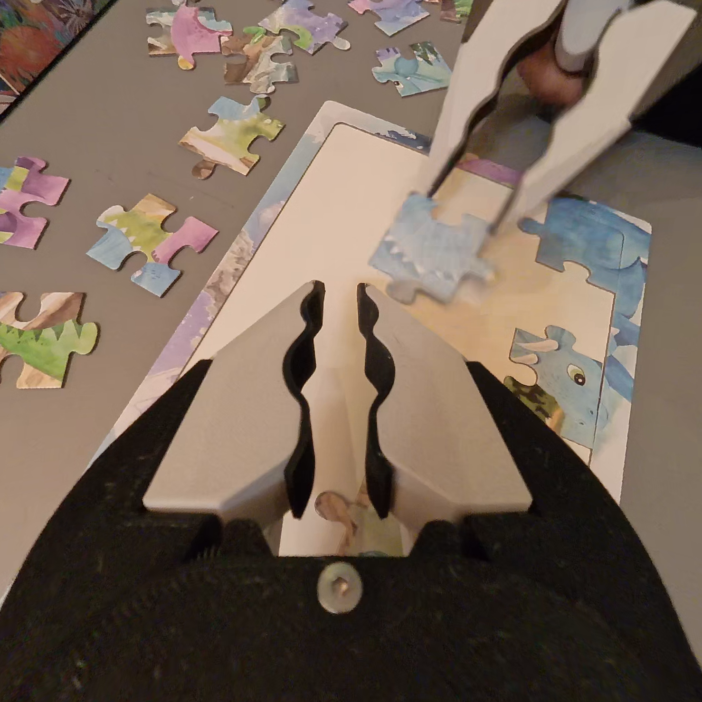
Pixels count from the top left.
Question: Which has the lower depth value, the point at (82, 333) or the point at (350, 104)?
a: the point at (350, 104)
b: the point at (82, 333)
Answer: b

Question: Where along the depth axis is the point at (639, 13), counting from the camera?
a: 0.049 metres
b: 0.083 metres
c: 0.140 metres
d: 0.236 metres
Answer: c

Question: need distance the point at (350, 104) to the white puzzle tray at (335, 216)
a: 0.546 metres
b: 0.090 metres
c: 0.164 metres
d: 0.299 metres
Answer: b

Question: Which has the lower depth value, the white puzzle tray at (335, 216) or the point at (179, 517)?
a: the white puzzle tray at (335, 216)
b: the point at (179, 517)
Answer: b

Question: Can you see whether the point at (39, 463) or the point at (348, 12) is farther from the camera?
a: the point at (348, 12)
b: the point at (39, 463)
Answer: a

